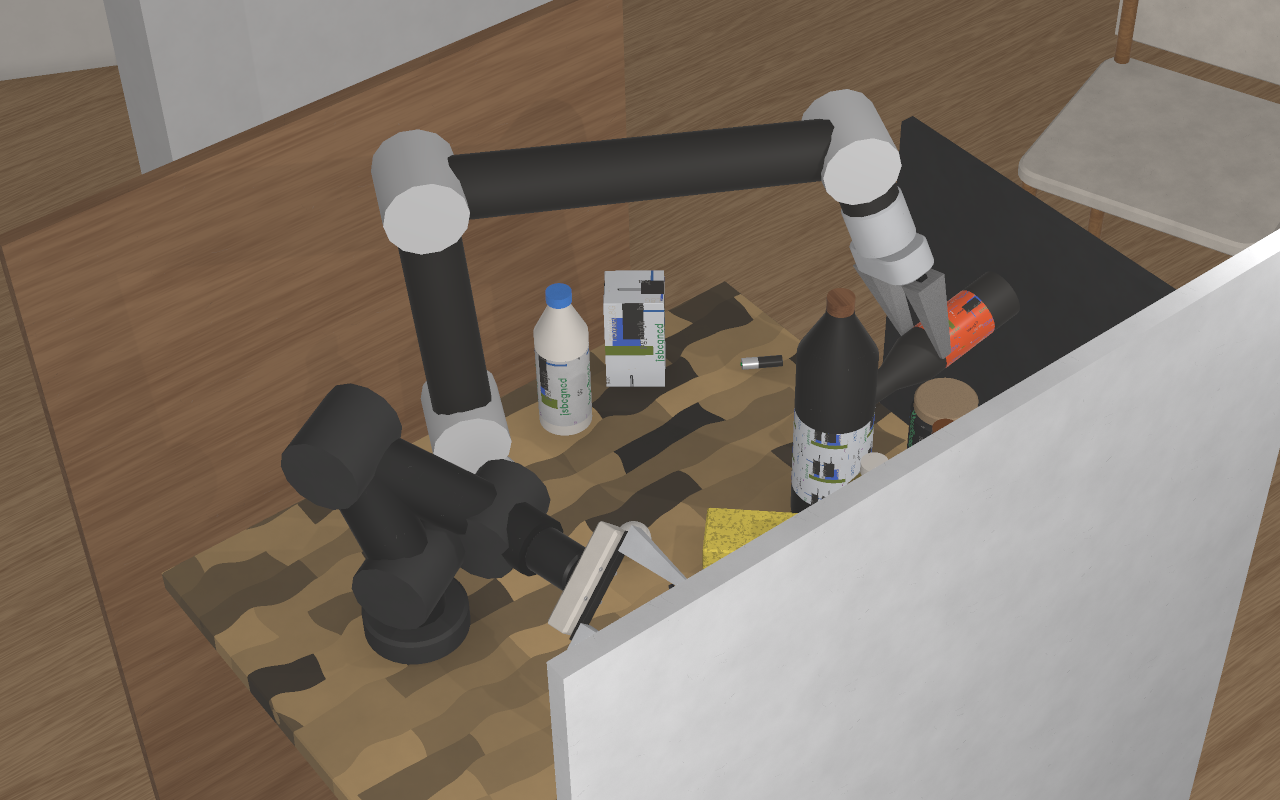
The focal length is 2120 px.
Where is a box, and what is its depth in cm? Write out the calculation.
Location: (634, 328)
Endpoints: (634, 271), (634, 386)
Apparent size = 386 - 271 = 115 px
Physical size ≈ 14.5 cm
Depth = focal length × physical size / apparent size = 2120 × 14.5 / 115 = 267.3 cm
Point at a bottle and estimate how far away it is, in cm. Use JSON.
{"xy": [964, 331], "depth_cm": 242.4}
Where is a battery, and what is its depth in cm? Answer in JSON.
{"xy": [761, 362], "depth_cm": 259.1}
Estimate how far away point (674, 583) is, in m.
2.15
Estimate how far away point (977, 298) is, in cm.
243.7
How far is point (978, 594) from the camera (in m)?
1.80
